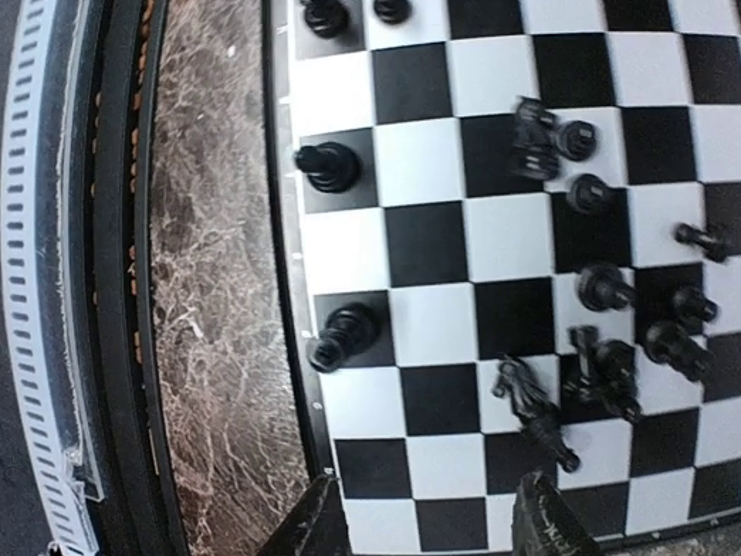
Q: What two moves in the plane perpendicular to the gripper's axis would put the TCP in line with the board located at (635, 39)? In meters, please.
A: 0.082 m to the right, 0.091 m up
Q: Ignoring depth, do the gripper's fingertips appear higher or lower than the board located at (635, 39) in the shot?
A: Lower
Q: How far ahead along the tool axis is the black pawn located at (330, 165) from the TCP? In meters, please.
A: ~0.107 m
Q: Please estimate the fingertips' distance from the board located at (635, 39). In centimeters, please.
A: ~17.9 cm
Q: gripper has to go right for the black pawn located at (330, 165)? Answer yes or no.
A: No
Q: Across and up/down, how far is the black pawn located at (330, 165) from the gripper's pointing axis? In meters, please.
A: 0.037 m to the left, 0.041 m up
